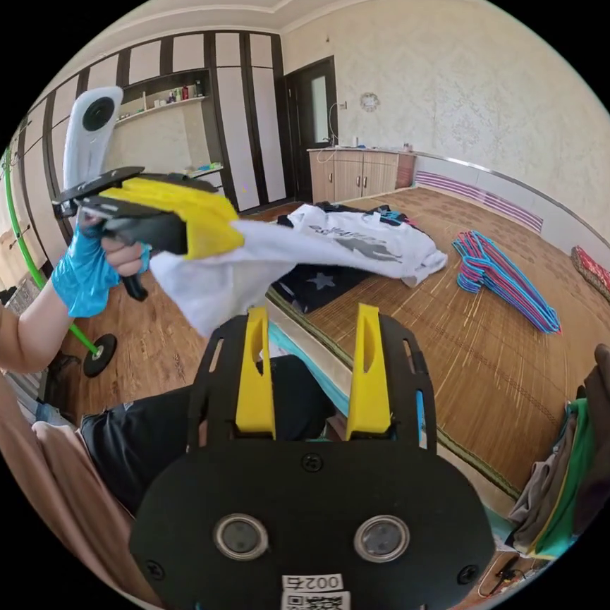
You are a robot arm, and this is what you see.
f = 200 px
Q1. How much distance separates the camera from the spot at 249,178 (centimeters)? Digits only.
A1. 295.7

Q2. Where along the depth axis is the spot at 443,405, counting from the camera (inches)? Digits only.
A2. 10.7

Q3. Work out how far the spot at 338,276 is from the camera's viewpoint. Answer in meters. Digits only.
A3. 0.577

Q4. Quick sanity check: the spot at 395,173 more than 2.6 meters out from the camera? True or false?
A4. false

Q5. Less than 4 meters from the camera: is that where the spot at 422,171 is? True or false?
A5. true

